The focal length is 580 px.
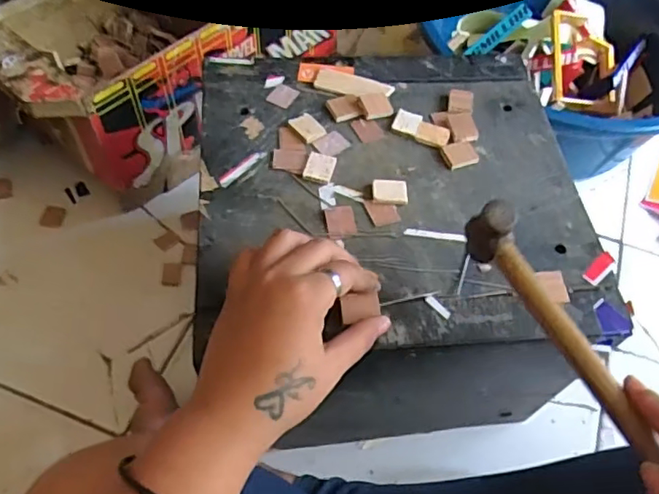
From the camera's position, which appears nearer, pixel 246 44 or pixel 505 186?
pixel 505 186

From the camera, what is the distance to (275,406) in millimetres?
284

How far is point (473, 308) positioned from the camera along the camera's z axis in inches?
14.49

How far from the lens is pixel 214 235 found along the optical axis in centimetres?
38.6

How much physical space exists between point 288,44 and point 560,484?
0.53m

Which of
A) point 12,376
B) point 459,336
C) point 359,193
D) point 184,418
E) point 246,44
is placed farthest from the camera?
point 246,44

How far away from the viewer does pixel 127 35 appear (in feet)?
2.10

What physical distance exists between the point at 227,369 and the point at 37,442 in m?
0.31

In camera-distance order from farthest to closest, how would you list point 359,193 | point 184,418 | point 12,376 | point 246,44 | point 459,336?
point 246,44
point 12,376
point 359,193
point 459,336
point 184,418

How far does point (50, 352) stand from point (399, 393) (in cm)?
33.8

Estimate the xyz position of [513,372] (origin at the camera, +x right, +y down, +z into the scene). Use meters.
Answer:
(0.132, 0.090, 0.412)

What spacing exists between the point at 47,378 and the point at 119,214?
0.643 ft

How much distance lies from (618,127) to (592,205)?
0.11 metres

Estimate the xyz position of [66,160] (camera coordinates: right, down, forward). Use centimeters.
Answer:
(-31.1, -10.2, 68.5)

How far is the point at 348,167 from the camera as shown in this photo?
0.43m

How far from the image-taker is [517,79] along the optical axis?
1.619ft

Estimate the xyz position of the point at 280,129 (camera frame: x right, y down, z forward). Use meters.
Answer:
(-0.038, -0.091, 0.446)

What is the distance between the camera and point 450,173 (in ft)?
1.42

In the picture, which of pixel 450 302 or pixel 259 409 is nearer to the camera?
pixel 259 409

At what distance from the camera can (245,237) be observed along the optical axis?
0.39m

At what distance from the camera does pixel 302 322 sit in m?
0.29

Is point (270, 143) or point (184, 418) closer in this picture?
point (184, 418)

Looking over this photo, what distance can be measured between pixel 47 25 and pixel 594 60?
65.1cm
